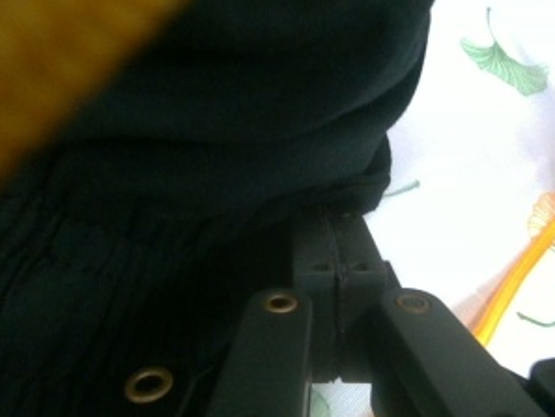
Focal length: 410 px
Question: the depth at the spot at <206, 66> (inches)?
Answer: Approx. 3.2 inches

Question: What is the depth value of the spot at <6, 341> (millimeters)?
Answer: Approx. 76 millimeters

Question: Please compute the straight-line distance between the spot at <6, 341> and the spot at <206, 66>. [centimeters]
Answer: Approx. 6.5 centimeters

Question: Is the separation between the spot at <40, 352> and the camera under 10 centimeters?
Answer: Yes

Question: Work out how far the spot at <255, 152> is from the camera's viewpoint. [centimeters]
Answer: Approx. 9.1 centimeters

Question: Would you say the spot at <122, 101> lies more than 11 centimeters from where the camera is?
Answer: No

